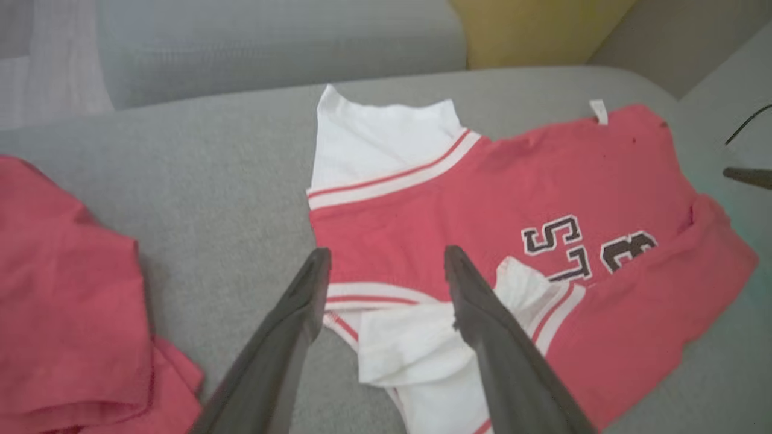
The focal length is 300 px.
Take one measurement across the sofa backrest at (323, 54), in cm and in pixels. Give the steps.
Actual span ≈ 55.8 cm
Opposite edges: (99, 54), (465, 54)
Apparent span = 465 - 99 = 366 px
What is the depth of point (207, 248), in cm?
18.2
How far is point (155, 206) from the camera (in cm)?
19.0
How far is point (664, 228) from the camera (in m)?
0.271
